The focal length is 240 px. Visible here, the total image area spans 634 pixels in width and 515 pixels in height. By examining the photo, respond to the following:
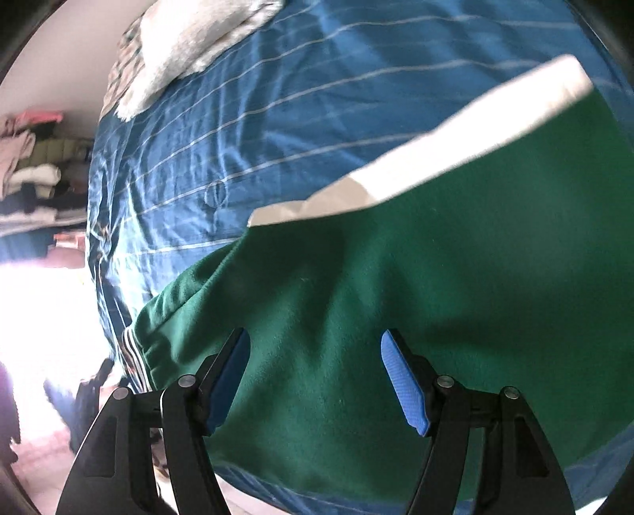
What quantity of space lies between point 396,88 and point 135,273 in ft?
1.513

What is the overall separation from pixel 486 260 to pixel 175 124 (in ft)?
1.276

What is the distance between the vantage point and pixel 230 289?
7.27 inches

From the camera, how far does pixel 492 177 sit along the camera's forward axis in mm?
123

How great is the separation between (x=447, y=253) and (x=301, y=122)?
0.155 m

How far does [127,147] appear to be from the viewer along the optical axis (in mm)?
339

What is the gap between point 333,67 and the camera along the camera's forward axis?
0.528ft

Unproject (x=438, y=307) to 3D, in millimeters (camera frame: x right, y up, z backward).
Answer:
(72, -23, -134)

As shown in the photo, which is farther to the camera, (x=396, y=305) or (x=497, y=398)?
(x=396, y=305)

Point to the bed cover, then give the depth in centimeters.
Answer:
(277, 99), 18.9 centimeters

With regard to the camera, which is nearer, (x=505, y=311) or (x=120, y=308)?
(x=505, y=311)

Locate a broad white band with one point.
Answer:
[455,151]

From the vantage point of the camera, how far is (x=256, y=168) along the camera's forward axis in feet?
0.678

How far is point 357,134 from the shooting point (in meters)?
0.163

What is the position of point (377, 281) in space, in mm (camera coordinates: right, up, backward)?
(37, -8, -151)

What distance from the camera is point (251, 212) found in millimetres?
214

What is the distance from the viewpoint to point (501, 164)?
0.389 feet

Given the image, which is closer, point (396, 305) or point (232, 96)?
point (396, 305)

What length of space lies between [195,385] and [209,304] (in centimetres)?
12.8
